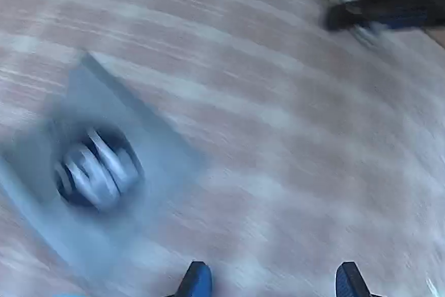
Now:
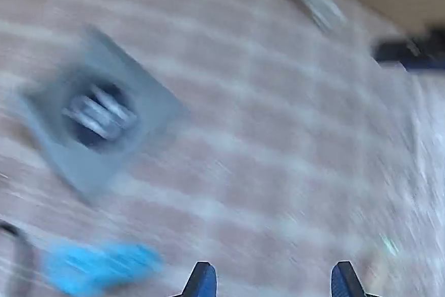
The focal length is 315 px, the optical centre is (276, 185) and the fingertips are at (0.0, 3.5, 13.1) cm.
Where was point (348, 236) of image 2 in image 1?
[396, 287]
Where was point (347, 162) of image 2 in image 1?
[394, 203]
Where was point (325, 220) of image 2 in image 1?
[373, 272]
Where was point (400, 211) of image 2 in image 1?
out of view
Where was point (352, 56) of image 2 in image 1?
[395, 76]
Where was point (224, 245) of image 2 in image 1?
out of view
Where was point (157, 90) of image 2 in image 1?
[164, 134]
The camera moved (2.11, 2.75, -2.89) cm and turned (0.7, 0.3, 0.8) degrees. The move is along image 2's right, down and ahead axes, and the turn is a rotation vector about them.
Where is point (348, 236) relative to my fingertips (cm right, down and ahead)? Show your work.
Match in image 1: (396, 287)
Lens distortion: too large to triangulate
Depth ≈ 18.7 cm
Right of the camera = (x - centre x) × depth / focal length = (348 - 276) × 18.7 / 315 = 4.3 cm
Down from the camera = (y - centre y) × depth / focal length = (236 - 185) × 18.7 / 315 = 3.0 cm
Offset = (right, down, depth) - fingertips = (4.3, 3.0, 18.7) - (0.0, 3.5, 13.1) = (4.3, -0.5, 5.6) cm
Between the fingers? no
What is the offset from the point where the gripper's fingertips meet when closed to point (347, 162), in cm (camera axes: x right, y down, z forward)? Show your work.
Match in image 1: (394, 203)
Lens distortion: too large to triangulate
Depth ≈ 20.2 cm
Right of the camera = (x - centre x) × depth / focal length = (347 - 276) × 20.2 / 315 = 4.6 cm
Down from the camera = (y - centre y) × depth / focal length = (162 - 185) × 20.2 / 315 = -1.5 cm
Offset = (right, down, depth) - fingertips = (4.6, -1.5, 20.2) - (0.0, 3.5, 13.1) = (4.6, -5.0, 7.1) cm
Between the fingers? no
